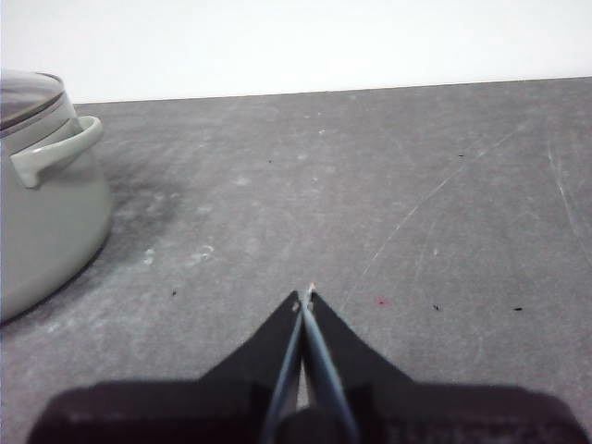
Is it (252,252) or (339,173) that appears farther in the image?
(339,173)

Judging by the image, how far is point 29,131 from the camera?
28.3 centimetres

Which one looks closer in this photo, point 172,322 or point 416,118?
point 172,322

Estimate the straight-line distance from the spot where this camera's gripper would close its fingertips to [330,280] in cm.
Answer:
18.8

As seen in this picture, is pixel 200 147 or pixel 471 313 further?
pixel 200 147

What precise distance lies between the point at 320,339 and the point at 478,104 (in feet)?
1.96

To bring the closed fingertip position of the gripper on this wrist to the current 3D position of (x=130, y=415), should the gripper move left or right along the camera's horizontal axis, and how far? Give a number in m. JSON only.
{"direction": "left", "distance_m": 0.021}

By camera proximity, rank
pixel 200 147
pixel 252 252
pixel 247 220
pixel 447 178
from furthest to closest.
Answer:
pixel 200 147, pixel 447 178, pixel 247 220, pixel 252 252

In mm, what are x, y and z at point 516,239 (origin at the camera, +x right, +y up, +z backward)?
(172, -15, -339)

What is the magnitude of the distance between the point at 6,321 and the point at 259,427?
13.10 inches

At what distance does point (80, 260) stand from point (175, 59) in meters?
0.53

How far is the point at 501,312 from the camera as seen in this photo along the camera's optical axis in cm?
27.8

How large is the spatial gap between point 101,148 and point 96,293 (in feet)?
1.10

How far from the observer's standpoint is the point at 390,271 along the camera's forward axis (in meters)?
0.32

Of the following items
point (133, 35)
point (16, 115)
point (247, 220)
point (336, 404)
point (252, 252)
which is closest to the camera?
point (336, 404)

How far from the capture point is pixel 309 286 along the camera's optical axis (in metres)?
0.32

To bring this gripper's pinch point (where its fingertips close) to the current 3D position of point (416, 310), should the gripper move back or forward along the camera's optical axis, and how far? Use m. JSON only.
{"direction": "forward", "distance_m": 0.152}

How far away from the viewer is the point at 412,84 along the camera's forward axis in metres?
0.72

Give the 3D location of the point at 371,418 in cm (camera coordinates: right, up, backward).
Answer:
(0.9, -2.7, -5.8)

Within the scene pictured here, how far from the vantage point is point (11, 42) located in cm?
76.6

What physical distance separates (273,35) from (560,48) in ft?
1.49

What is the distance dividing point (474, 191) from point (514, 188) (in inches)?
1.48

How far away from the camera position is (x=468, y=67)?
0.69 meters

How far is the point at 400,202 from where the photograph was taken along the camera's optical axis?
405 mm

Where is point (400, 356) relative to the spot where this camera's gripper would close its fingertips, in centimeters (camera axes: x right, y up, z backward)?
(5.9, -5.8, -12.3)

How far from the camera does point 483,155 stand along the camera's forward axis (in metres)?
0.47

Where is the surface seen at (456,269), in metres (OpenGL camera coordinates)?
(0.116, -0.037, -0.316)
